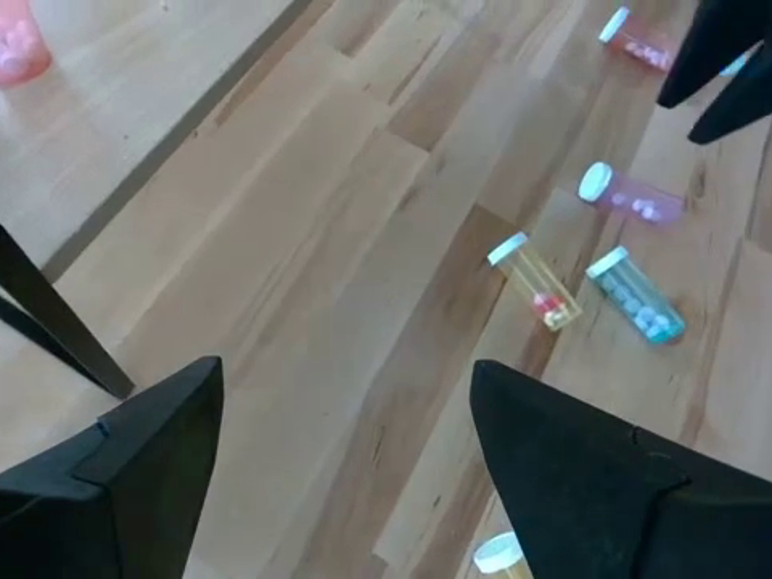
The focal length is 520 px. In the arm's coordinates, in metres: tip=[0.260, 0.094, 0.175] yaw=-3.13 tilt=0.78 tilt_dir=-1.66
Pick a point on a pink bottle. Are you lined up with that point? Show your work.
Pink bottle: at (608, 190)
Spot straight below the gripper: (293, 475)
Offset right in the image ~ 0.226 m
Offset up in the image ~ 0.195 m
Image right, in the arm's axes = (cos(yaw), sin(yaw)) = (cos(-3.13), sin(-3.13)) = (-1.000, -0.012)
Image up, in the arm's axes = (-sin(yaw), cos(yaw)) = (0.012, -1.000)
Move = offset right * image right + offset up * image up = 0.226 * (-1.000, -0.012) + 0.195 * (0.012, -1.000) = (-0.224, -0.198) m
New position = tip + move = (0.260, 0.094) + (-0.224, -0.198) = (0.036, -0.104) m
Length of the move = sqrt((-0.224)**2 + (-0.198)**2) = 0.299 m
Lined up (within 0.02 m)? 0.299 >= 0.02, so no
